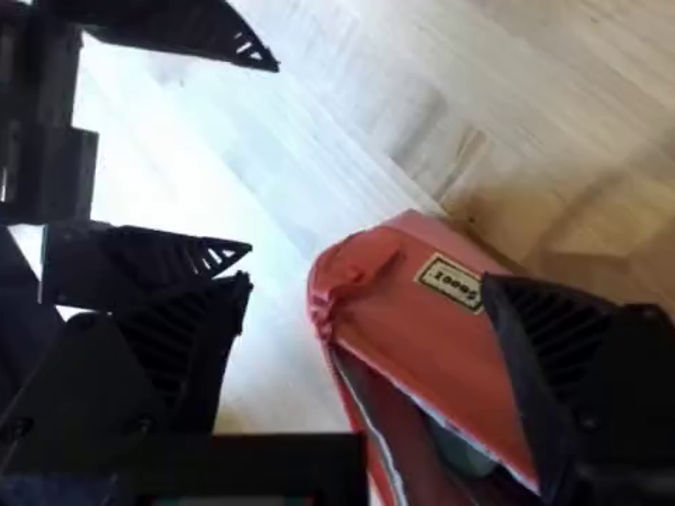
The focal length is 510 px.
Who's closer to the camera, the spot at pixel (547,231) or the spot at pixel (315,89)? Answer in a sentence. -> The spot at pixel (547,231) is nearer.
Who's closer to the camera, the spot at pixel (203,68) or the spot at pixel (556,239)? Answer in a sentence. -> The spot at pixel (556,239) is nearer.
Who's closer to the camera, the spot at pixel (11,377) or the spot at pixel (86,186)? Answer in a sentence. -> The spot at pixel (86,186) is nearer.
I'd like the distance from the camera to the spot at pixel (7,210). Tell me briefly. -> Somewhere near 9.9 in.
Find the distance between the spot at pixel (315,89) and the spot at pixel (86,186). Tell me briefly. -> Best guess: 5.9 in.
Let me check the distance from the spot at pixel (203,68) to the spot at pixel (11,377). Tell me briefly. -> Estimated: 18.8 in.
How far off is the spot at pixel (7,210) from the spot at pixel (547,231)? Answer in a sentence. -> My estimate is 10.4 in.
